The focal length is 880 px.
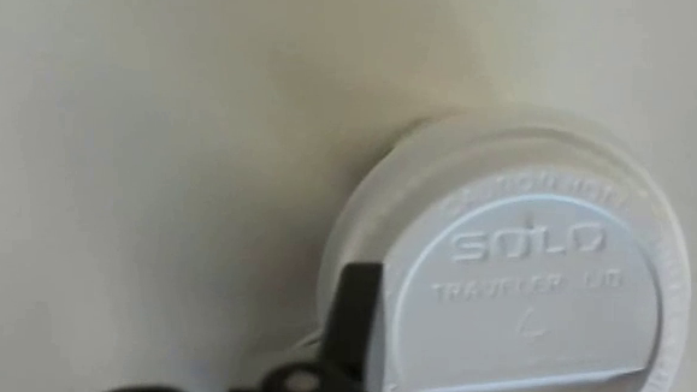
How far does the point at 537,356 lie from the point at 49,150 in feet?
0.64

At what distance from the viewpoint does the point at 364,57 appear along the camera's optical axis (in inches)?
12.05

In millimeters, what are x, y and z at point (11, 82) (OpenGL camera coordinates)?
(-112, 38, -310)

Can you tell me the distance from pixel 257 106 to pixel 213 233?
0.161 ft

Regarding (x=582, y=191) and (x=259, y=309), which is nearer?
(x=582, y=191)

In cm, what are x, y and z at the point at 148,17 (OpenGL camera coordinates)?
(-6.6, 6.0, -30.4)

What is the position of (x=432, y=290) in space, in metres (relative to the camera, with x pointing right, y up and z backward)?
(0.018, -0.020, -0.190)

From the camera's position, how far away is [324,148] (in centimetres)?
31.4

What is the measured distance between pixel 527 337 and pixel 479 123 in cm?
5.0

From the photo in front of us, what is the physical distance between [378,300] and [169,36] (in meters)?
0.18

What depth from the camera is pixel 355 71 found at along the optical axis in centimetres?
30.7

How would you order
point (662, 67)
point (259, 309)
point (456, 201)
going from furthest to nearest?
point (259, 309), point (662, 67), point (456, 201)

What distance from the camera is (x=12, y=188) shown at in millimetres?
320

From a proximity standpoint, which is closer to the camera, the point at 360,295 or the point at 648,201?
the point at 360,295

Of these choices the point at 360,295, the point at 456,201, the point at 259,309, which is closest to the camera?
the point at 360,295

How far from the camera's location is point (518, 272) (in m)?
0.19

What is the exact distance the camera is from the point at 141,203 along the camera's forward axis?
1.052ft

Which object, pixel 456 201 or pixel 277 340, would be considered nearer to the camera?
pixel 456 201

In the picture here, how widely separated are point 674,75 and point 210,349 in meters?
0.20

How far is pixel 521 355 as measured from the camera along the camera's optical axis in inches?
7.70

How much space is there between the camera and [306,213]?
321mm

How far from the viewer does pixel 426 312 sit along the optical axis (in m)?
0.19
